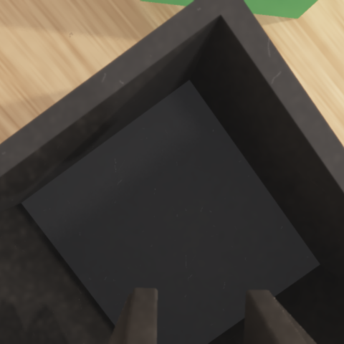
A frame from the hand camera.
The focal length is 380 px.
how far away is the point at (137, 123) from the bin at pixel (164, 211)
No need to be exact.
4 centimetres
How far back from the lens is the bin at pixel (164, 211)? No need to be exact.
17 centimetres
I want to know how far the point at (316, 279) is from the camera. No need to be exact.
17 centimetres
Distance, the point at (59, 22) to the point at (253, 191)? No need to be exact.
12 centimetres
Ranking the point at (137, 123) and the point at (178, 41) by distance from the camera, which comes out farther?
the point at (137, 123)
What's the distance between the point at (316, 279) and the point at (185, 151)? No need to be exact.
8 centimetres
